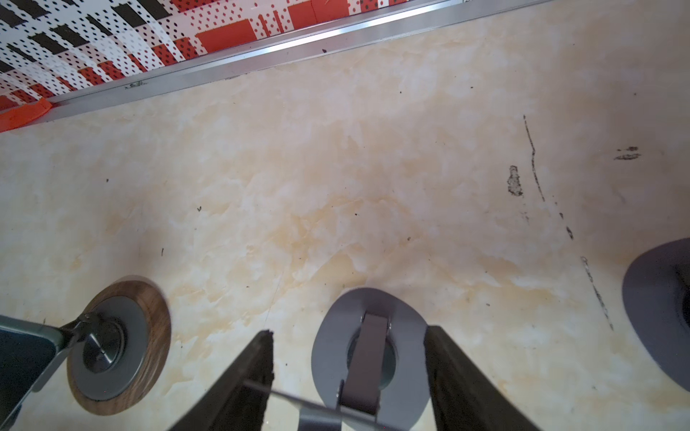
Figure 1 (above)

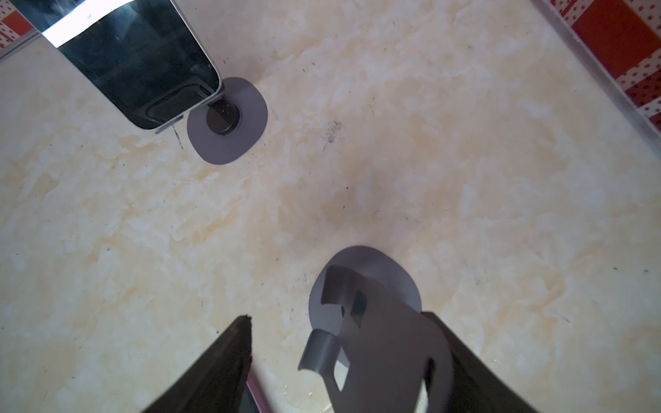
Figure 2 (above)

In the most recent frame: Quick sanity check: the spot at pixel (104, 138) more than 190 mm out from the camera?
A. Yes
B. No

A. Yes

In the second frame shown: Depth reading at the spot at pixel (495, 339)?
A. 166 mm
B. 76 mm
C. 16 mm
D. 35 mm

A. 166 mm

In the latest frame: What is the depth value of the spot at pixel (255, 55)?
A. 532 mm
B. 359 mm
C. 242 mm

C. 242 mm

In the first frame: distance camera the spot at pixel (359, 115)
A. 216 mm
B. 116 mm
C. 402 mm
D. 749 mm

A. 216 mm

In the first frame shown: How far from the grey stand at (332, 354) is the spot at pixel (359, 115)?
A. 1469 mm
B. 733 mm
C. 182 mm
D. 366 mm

C. 182 mm

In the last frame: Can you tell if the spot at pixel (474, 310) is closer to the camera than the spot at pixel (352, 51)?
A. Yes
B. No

A. Yes

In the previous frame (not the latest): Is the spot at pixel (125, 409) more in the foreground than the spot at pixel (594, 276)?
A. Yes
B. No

B. No

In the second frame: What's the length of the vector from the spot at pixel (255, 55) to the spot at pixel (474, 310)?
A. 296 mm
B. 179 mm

A. 296 mm

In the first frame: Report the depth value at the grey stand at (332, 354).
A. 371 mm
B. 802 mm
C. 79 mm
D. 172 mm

D. 172 mm

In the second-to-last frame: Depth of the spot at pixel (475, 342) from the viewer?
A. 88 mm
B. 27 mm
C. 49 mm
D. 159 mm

D. 159 mm

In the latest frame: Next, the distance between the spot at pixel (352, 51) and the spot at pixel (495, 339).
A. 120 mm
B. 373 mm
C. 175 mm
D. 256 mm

D. 256 mm

